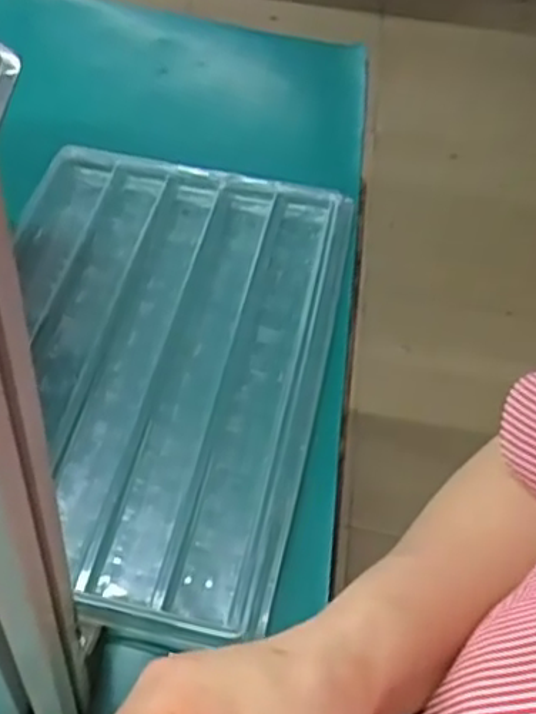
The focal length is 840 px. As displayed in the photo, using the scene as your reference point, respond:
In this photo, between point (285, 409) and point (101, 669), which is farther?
point (285, 409)

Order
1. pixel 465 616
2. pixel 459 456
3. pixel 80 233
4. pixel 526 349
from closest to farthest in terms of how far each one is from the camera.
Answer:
pixel 465 616 < pixel 80 233 < pixel 459 456 < pixel 526 349

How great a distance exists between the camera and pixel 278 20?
90.27 inches

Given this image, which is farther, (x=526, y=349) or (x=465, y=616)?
(x=526, y=349)

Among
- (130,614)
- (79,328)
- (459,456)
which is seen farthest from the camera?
(459,456)

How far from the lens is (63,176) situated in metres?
0.583

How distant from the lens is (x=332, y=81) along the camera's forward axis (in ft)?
2.288

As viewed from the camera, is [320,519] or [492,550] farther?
[320,519]

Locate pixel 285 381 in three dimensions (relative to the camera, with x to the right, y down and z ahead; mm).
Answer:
(9, 14, 480)

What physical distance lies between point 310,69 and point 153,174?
204 millimetres

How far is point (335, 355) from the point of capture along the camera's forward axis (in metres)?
0.506

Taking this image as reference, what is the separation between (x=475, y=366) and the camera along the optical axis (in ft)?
5.051

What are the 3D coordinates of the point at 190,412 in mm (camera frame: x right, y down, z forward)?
(-44, 31, 468)

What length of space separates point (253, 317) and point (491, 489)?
19.0cm

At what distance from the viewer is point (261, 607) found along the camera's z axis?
38.9cm

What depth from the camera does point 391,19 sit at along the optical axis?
229.6cm

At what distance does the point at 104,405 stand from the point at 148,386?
0.091 ft

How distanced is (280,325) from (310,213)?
10.7cm

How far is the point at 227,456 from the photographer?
450 millimetres

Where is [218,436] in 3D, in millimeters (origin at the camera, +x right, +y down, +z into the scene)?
(-27, 43, 457)

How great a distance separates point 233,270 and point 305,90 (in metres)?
0.228

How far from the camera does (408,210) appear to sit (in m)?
1.809

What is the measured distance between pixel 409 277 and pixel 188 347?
4.163 ft
